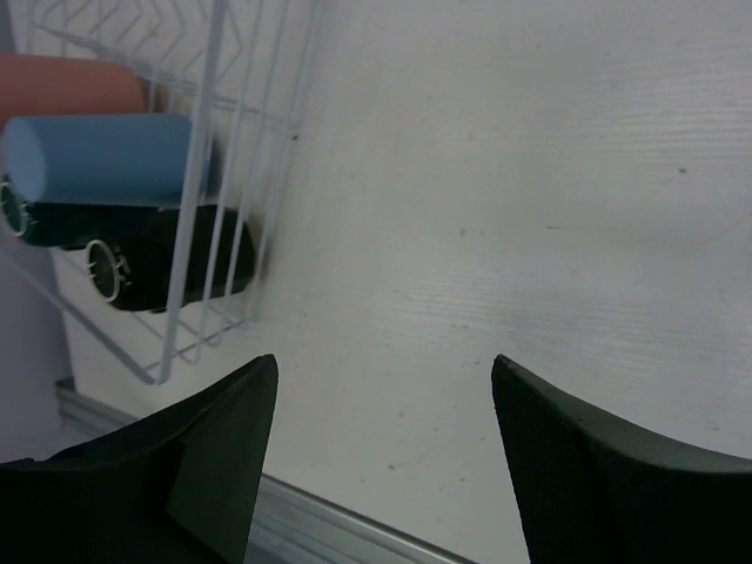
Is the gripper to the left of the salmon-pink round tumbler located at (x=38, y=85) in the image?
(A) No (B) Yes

(A) No

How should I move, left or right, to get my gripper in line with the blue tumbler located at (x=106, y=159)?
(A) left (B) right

(A) left

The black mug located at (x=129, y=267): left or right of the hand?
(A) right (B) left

(B) left

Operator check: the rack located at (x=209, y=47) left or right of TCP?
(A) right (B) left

(B) left

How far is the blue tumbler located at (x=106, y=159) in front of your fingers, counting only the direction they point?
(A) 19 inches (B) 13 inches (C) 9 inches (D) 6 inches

(C) 9 inches

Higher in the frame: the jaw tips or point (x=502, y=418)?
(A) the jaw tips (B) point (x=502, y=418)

(A) the jaw tips

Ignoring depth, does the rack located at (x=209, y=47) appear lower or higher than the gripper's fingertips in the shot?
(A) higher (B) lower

(A) higher

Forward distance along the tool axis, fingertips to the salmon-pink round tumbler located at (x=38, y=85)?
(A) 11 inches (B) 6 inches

(A) 11 inches

